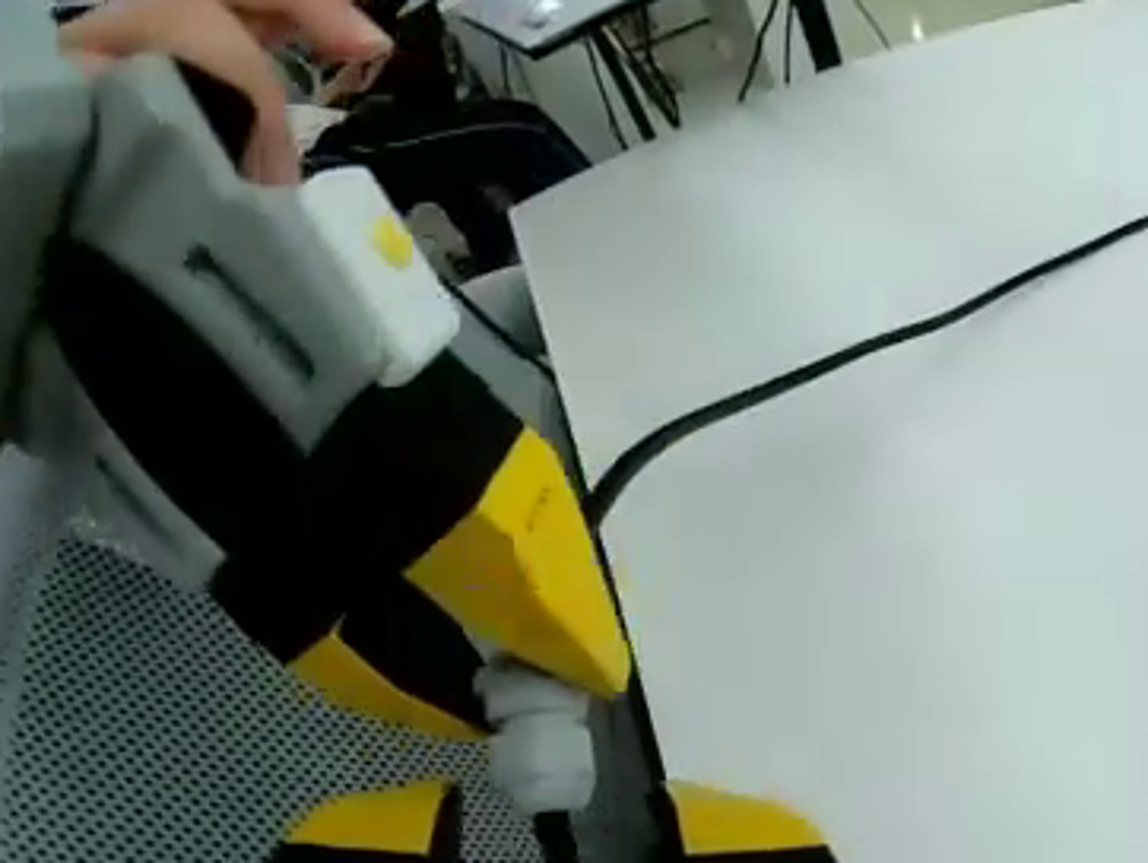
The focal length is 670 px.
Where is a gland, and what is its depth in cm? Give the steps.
Pixel: (540, 737)
Edge pixels: (490, 738), (591, 729)
Span in the image = √((591 - 490)² + (738 - 729)²) = 101 px
Real span ≈ 1.8 cm
Distance = focal length × real span / span in the image = 670 × 1.8 / 101 = 11.9 cm
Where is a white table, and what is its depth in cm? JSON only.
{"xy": [1073, 683], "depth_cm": 18.5}
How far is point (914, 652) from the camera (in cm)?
22.2
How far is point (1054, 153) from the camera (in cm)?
31.3
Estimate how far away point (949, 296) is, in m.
0.30
